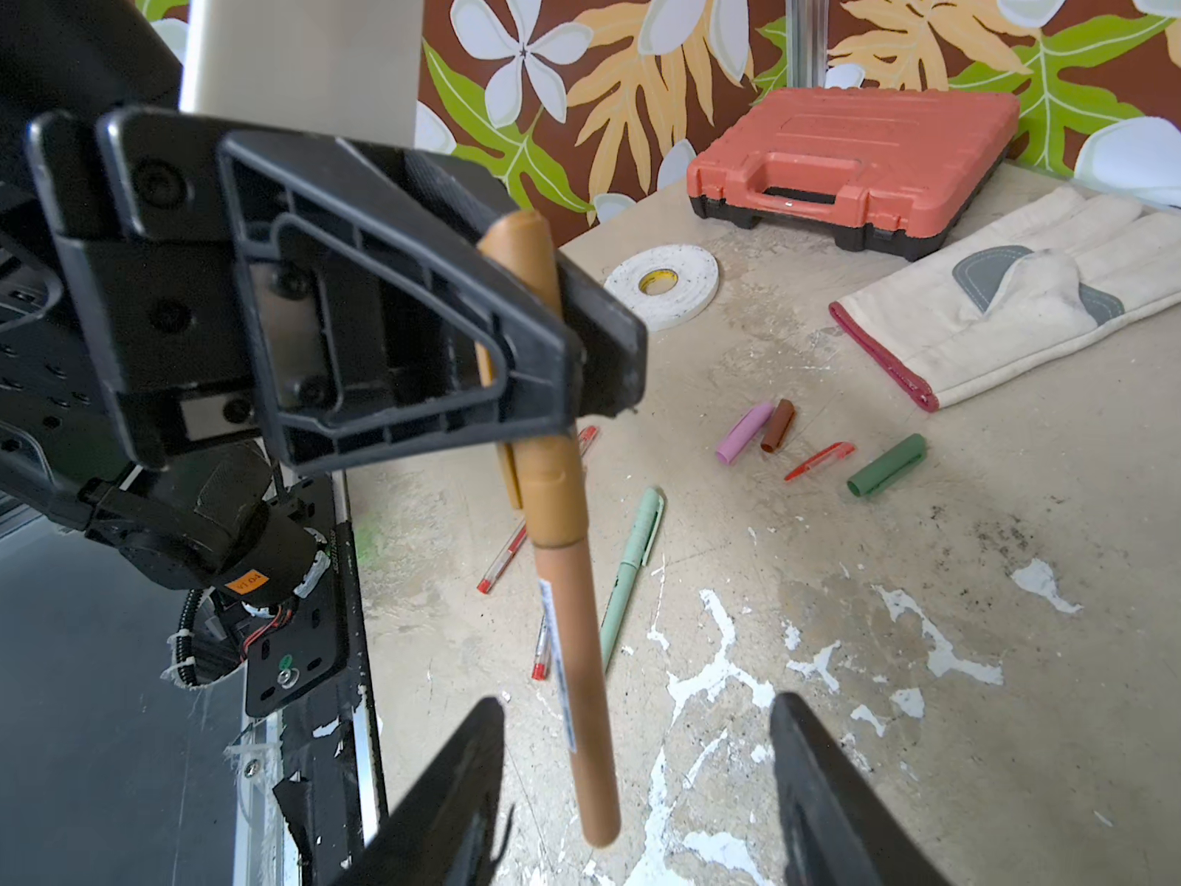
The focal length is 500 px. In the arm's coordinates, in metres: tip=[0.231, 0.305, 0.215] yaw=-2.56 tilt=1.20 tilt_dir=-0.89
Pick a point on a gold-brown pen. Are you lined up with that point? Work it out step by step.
Gold-brown pen: pixel (570, 613)
Spot straight below the gripper: (734, 843)
Gap right in the image ≈ -0.012 m
Gap up in the image ≈ 0.019 m
Image right, in the arm's axes = (cos(yaw), sin(yaw)) = (cos(-2.56), sin(-2.56)) = (-0.836, -0.549)
Image up, in the arm's axes = (-sin(yaw), cos(yaw)) = (0.549, -0.836)
Move = gap right · image right + gap up · image up = -0.012 · (-0.836, -0.549) + 0.019 · (0.549, -0.836) = (0.020, -0.009) m
Target = tip + move = (0.231, 0.305) + (0.020, -0.009) = (0.251, 0.296) m
Length of the move = √(0.020² + (-0.009)²) = 0.022 m
Lined up (within 0.02 m)? 0.022 ≥ 0.02, so no
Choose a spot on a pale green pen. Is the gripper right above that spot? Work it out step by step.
Pale green pen: pixel (629, 571)
Spot straight below the gripper: (734, 843)
Gap right in the image ≈ -0.050 m
Gap up in the image ≈ 0.136 m
Image right, in the arm's axes = (cos(yaw), sin(yaw)) = (cos(-2.56), sin(-2.56)) = (-0.836, -0.549)
Image up, in the arm's axes = (-sin(yaw), cos(yaw)) = (0.549, -0.836)
Move = gap right · image right + gap up · image up = -0.050 · (-0.836, -0.549) + 0.136 · (0.549, -0.836) = (0.116, -0.086) m
Target = tip + move = (0.231, 0.305) + (0.116, -0.086) = (0.347, 0.219) m
Length of the move = √(0.116² + (-0.086)²) = 0.144 m
Lined up (within 0.02 m)? 0.144 ≥ 0.02, so no
